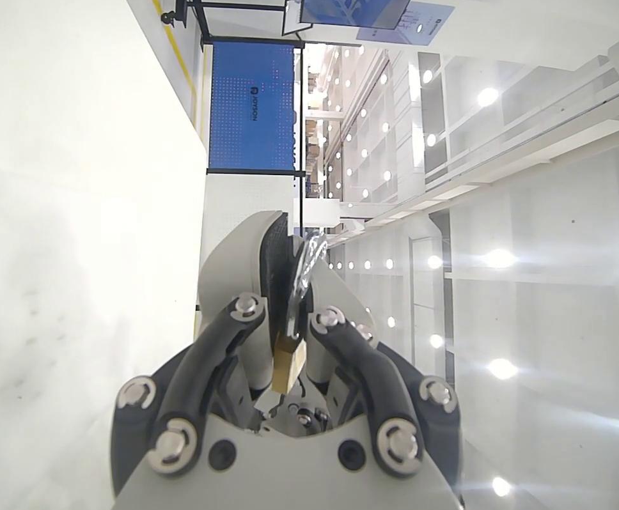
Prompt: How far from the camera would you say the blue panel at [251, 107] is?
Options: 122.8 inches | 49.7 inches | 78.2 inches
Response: 122.8 inches

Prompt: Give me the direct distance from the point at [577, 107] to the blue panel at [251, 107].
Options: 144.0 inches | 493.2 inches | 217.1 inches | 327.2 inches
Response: 144.0 inches

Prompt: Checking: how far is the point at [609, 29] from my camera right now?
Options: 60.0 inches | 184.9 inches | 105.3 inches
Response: 105.3 inches

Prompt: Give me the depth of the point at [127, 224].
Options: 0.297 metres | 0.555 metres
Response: 0.297 metres

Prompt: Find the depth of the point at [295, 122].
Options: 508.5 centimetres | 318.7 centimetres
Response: 318.7 centimetres

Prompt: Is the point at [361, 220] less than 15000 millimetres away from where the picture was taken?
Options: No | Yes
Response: Yes

